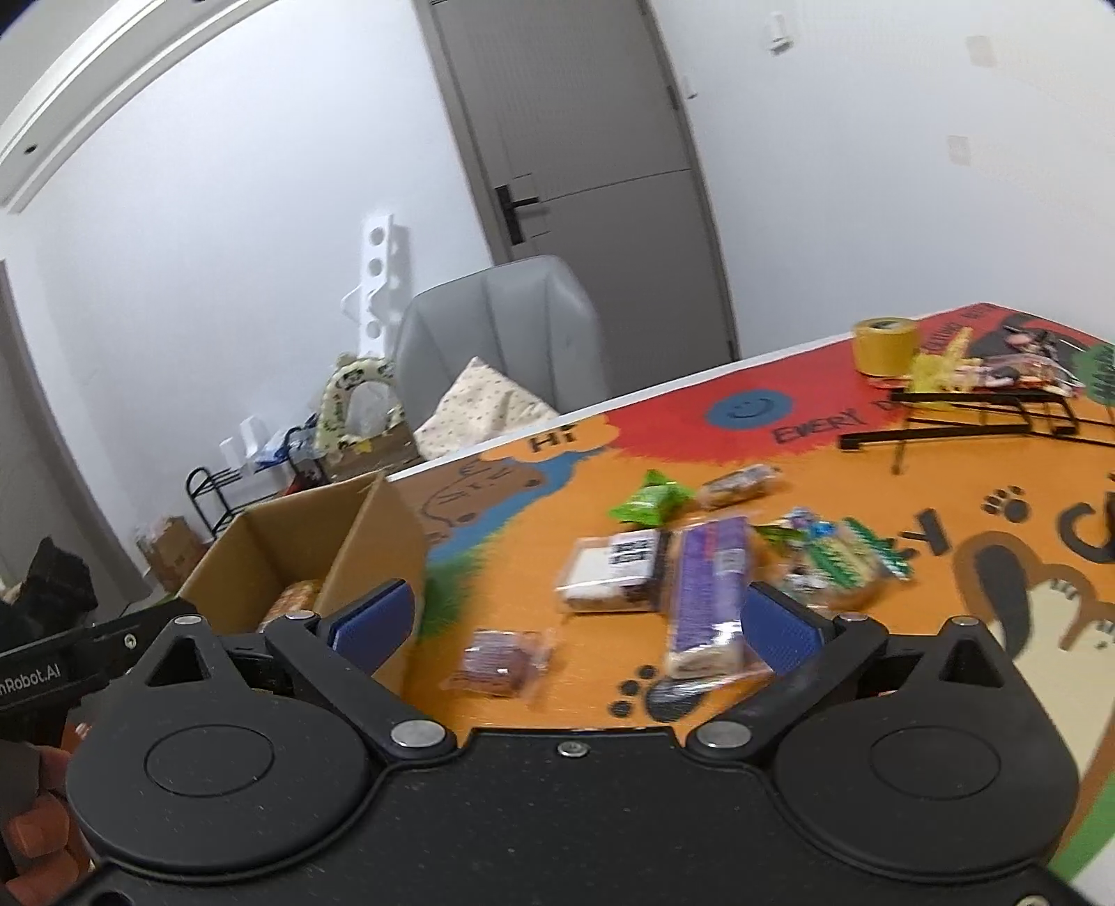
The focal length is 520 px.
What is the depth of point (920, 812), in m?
0.036
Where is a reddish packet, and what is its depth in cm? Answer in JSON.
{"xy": [499, 659], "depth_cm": 28.7}
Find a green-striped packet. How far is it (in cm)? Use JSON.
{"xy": [837, 562], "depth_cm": 27.6}
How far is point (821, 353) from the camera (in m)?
0.603
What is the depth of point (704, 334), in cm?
208.0
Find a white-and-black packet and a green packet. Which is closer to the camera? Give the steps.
White-and-black packet: pixel (617, 569), depth ≈ 32.1 cm
Green packet: pixel (649, 502), depth ≈ 38.0 cm
Compare the depths: 32.1 < 38.0
Closer: white-and-black packet
